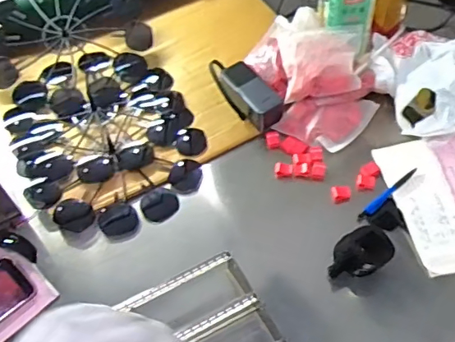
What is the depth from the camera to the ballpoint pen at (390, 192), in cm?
80.8
